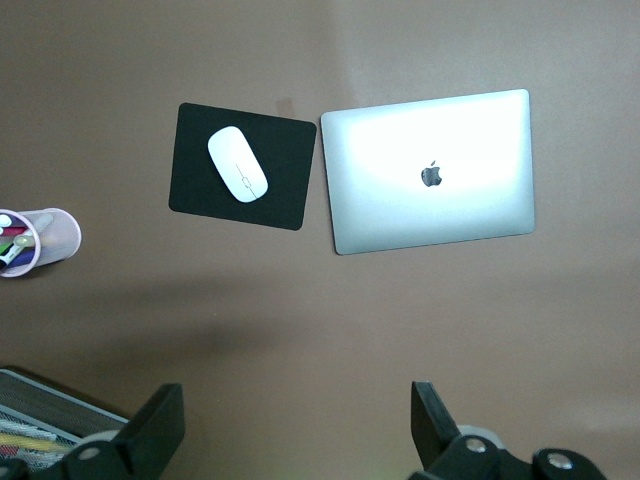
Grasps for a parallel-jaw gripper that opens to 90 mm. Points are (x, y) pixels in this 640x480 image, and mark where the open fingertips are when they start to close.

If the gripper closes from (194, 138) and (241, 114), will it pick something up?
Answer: No

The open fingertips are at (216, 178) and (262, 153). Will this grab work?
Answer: Yes

